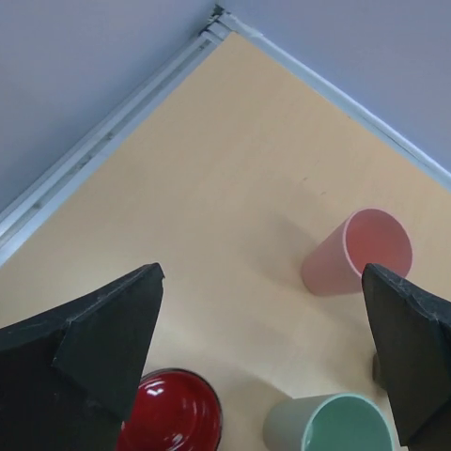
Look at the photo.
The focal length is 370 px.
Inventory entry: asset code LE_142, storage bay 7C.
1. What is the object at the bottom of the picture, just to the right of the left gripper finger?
A glossy red bowl
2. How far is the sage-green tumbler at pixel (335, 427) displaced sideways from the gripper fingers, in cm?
right by 6.3 centimeters
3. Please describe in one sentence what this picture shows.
The picture shows several pieces of tableware on a light wood-coloured surface bordered by pale walls, with two dark gripper fingers in the foreground.
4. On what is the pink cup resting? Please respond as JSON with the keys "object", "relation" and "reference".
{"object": "pink cup", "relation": "on", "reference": "light wood-coloured surface"}
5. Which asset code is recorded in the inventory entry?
The recorded asset code is LE_142.
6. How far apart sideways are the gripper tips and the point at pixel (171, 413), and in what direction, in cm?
left by 8.1 centimeters
